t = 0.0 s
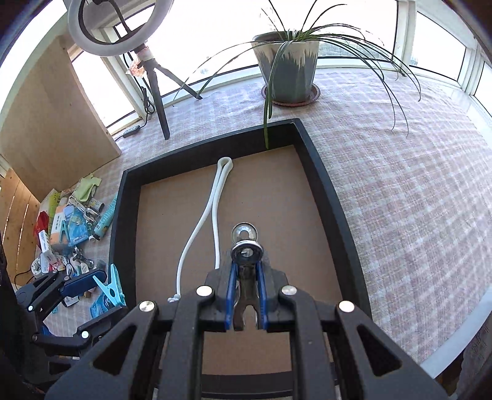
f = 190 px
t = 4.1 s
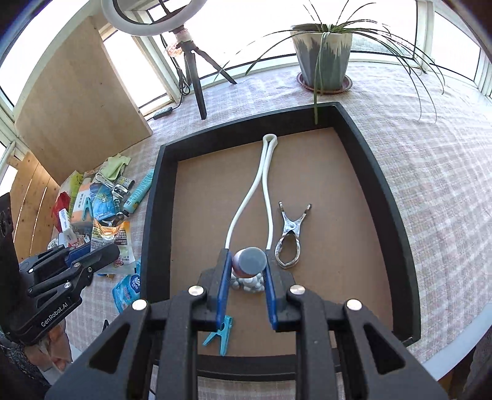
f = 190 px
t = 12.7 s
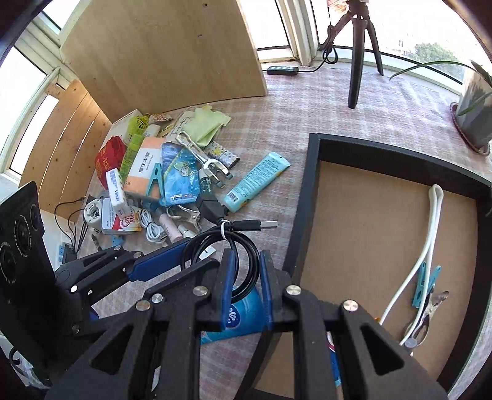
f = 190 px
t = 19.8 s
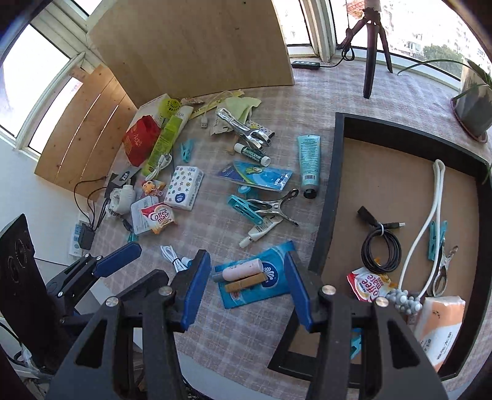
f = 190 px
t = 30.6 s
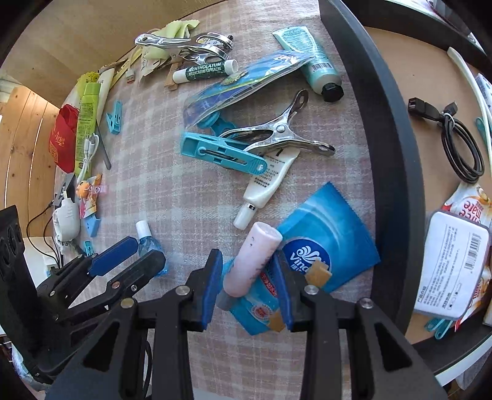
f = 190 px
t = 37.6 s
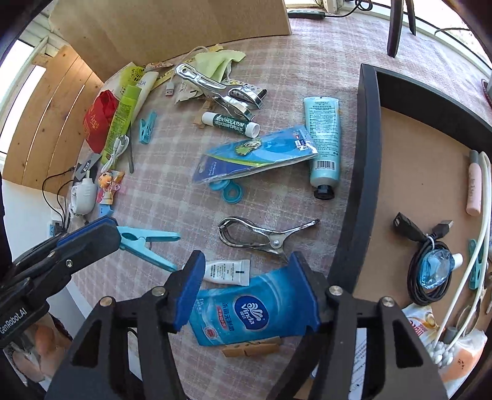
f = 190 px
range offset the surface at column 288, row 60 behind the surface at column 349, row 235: 8.1 centimeters.
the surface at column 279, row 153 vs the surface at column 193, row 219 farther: The surface at column 193, row 219.
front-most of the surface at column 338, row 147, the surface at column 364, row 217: The surface at column 364, row 217.
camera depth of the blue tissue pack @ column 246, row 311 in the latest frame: 15.2 centimeters.
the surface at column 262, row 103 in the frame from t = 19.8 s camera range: 34.7 centimeters.
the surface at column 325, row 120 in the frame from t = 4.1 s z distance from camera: 27.4 centimeters.
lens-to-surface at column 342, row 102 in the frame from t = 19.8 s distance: 28.3 centimeters.
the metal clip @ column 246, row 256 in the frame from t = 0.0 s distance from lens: 10.2 centimeters.
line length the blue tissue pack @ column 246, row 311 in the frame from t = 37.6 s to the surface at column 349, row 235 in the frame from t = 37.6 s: 11.1 centimeters.
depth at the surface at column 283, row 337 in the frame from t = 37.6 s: 14.0 centimeters.
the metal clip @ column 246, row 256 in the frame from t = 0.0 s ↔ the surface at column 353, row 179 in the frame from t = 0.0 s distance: 22.9 centimeters.
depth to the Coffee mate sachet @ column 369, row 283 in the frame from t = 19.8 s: 17.1 centimeters.
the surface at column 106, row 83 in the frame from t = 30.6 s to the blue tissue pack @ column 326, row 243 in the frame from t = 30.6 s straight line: 36.9 centimeters.
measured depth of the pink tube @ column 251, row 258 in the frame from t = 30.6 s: 10.9 centimeters.
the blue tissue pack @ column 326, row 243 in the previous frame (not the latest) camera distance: 11.5 centimeters.
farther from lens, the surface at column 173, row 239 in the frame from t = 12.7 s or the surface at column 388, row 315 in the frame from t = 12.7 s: The surface at column 173, row 239 in the frame from t = 12.7 s.
